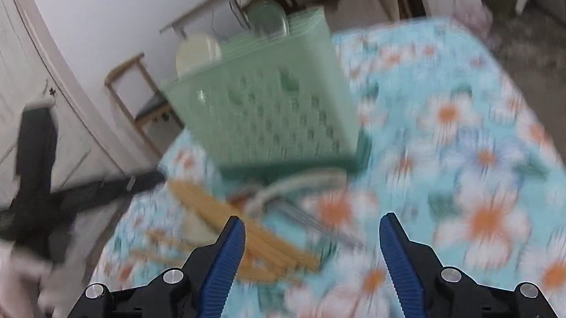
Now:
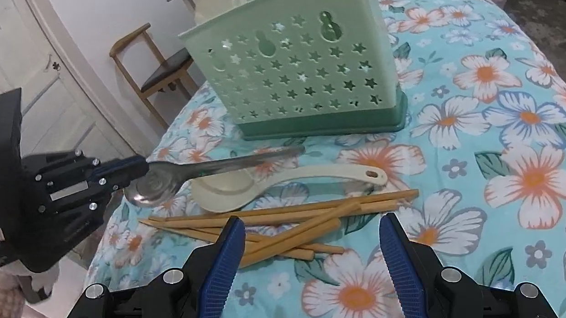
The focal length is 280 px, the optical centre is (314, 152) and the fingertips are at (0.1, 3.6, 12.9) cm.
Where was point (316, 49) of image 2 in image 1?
[279, 102]
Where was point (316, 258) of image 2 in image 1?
[278, 290]
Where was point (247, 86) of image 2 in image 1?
[222, 132]
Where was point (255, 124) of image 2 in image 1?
[231, 165]
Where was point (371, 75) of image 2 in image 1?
[329, 124]
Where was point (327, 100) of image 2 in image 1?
[292, 146]
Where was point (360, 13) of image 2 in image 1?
[314, 72]
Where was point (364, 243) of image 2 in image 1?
[320, 279]
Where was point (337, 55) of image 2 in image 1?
[297, 108]
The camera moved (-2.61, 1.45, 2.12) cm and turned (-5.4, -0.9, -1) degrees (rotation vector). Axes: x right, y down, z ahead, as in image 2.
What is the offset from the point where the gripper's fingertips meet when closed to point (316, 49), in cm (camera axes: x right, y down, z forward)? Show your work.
Same point in image 1: (279, 102)
Lens distortion: small
Corrected for the turn = (279, 102) rotated by (5.4, 0.9, 1) degrees = (284, 74)
Disparity in x = 284 - 316 = -32 px
Pixels from centre = 284 - 314 = -30 px
Depth = (focal length × move right - pixels from centre × move ahead) / disparity = (280 × (-2.61) - (-30) × 2.12) / (-32) = (-730.8 - (-63.6)) / (-32) = -667.2 / (-32) = 20.9 cm
Right of the camera ≈ 0.2 cm
Down from the camera ≈ -8.0 cm
Offset = (right, down, depth) - fingertips = (0.2, -8.0, 20.9) - (0.1, 3.6, 12.9) = (0.1, -11.6, 8.0) cm
Between the fingers? no
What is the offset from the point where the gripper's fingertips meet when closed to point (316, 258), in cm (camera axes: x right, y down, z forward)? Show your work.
Same point in image 1: (278, 290)
Lens distortion: too large to triangulate
Depth ≈ 17.3 cm
Right of the camera ≈ 0.1 cm
Down from the camera ≈ 6.9 cm
Offset = (right, down, depth) - fingertips = (0.1, 6.9, 17.3) - (0.1, 3.6, 12.9) = (0.0, 3.3, 4.4) cm
Between the fingers? no
